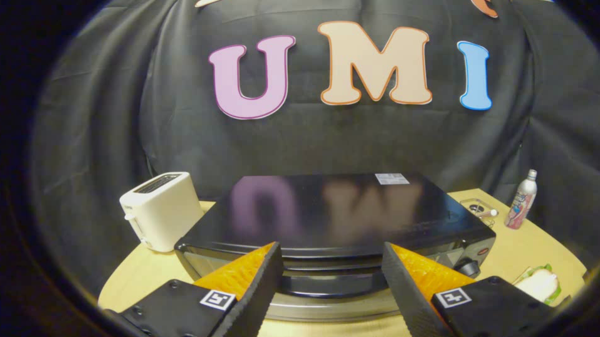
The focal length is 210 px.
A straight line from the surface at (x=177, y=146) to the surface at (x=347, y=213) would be 72.4 centimetres long.
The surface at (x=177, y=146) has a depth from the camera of 69.0 centimetres.
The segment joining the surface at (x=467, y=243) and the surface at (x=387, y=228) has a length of 8.6 centimetres.
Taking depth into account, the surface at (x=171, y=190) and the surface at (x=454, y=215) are 54.1 centimetres apart.
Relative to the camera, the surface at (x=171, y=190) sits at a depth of 42.0 centimetres.
